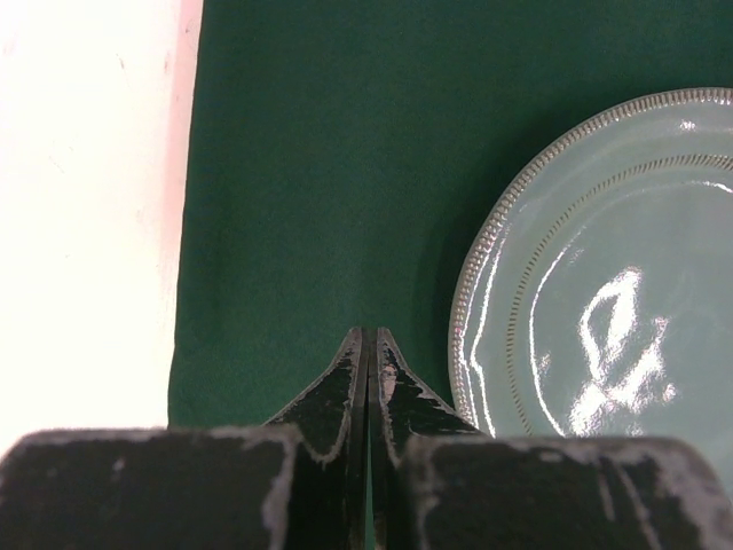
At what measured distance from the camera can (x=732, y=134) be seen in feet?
0.703

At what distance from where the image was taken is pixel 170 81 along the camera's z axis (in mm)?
220

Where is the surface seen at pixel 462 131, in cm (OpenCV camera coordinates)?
(4.3, -6.5, 22.2)

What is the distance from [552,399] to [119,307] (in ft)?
0.670

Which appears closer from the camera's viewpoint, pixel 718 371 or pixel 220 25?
pixel 220 25

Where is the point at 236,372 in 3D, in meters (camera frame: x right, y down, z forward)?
(-0.059, 0.045, 0.226)

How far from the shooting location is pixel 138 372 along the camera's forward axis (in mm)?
230

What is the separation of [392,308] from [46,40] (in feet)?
0.629

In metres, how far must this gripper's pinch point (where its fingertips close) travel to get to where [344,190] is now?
0.092

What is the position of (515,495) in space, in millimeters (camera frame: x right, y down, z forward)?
(9, 14, 30)

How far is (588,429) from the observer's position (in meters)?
0.231

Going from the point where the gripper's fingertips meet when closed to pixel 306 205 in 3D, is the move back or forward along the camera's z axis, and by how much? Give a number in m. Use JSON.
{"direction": "forward", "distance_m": 0.072}

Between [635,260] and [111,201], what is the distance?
240mm

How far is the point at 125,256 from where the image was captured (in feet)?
0.739

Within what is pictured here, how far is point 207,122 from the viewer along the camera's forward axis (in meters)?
0.216

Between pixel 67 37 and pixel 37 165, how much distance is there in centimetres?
5.7

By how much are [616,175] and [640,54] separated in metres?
0.060

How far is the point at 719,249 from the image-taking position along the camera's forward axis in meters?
0.227

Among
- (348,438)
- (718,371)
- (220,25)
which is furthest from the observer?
(718,371)

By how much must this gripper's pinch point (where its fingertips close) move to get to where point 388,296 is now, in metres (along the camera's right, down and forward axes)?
(0.009, -0.009, 0.078)

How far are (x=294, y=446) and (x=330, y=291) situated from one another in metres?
0.191

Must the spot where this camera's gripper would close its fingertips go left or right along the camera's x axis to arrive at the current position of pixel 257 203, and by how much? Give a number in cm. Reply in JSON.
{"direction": "left", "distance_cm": 4.9}

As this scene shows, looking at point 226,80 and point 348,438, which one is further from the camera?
point 226,80

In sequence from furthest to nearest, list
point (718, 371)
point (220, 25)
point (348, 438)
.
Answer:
point (718, 371), point (220, 25), point (348, 438)

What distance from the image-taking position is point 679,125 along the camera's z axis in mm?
212

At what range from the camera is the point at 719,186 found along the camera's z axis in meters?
0.222

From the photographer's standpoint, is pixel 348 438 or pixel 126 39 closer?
pixel 348 438
